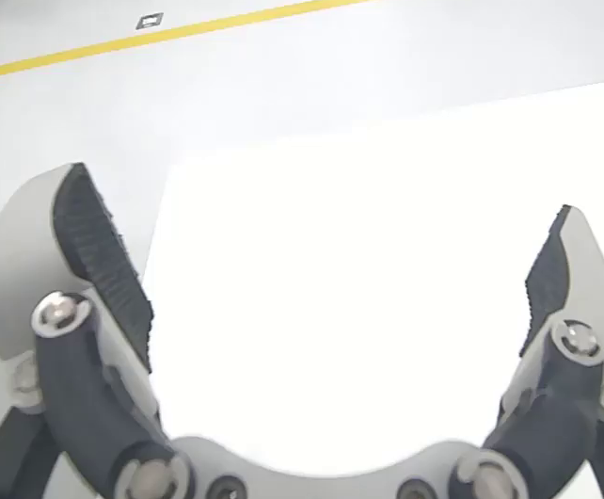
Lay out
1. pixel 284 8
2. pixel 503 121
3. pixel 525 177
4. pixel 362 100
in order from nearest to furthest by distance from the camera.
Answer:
1. pixel 525 177
2. pixel 503 121
3. pixel 362 100
4. pixel 284 8

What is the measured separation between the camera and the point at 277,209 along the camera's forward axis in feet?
1.369

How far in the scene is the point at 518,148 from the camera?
15.48 inches

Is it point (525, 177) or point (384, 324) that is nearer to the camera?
point (384, 324)

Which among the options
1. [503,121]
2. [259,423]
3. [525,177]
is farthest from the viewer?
[503,121]

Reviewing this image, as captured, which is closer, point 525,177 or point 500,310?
point 500,310

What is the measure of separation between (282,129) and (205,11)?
0.980 metres

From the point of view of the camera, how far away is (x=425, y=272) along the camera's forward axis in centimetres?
35.2

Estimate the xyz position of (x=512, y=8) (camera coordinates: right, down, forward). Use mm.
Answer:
(795, -900, 1545)

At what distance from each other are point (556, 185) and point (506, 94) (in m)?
1.140

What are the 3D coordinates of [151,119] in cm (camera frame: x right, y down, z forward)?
(-56.8, -49.0, 166.8)

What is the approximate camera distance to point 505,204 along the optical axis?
0.366m

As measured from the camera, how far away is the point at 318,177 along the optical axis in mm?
427

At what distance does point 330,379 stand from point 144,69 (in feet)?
6.227

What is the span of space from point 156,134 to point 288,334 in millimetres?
1448

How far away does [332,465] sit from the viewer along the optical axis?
11.71 inches

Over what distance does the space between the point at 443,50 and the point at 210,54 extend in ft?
3.119

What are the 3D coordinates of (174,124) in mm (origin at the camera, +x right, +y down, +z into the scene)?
(-468, -455, 1622)

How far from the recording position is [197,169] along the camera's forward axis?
46.7cm

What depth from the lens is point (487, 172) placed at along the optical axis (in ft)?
1.270

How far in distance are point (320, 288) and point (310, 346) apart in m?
0.046

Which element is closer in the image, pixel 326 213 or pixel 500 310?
pixel 500 310

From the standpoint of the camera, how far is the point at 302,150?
1.478 ft
